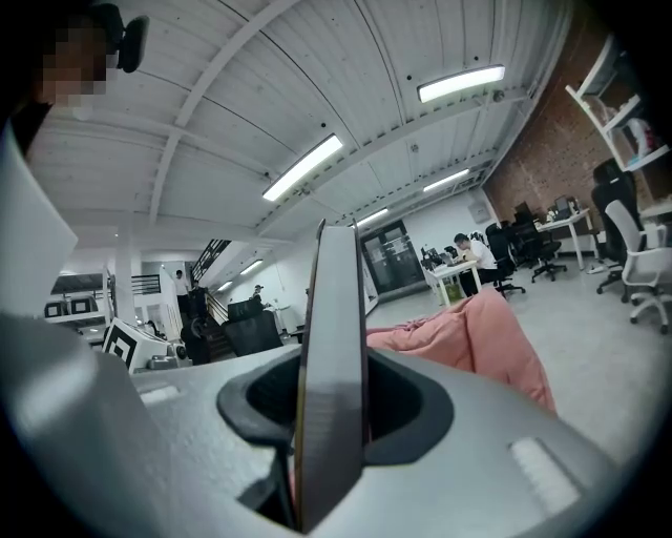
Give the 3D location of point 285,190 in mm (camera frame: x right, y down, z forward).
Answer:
(-703, -1080, 1994)

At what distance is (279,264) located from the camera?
458.5 centimetres

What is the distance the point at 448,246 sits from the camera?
174.54 inches

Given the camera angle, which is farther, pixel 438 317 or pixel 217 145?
pixel 217 145

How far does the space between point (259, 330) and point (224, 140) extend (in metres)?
2.145

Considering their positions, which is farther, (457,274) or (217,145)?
(457,274)

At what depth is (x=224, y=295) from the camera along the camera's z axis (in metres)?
5.200

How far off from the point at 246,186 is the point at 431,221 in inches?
208.42

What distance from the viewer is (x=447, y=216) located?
4460mm

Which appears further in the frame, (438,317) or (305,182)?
(305,182)

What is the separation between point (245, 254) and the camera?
4.178m

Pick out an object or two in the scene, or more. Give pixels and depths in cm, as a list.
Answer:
- pink chair [473, 325]: 39.5 cm

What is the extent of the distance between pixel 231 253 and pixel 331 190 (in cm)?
310.3

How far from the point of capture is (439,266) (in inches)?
107.08

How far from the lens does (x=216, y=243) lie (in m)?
4.230

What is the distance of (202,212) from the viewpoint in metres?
2.188

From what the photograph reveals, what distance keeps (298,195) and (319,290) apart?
3.040 metres

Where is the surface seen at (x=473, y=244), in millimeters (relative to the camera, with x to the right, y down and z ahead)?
(2051, -370, 1918)
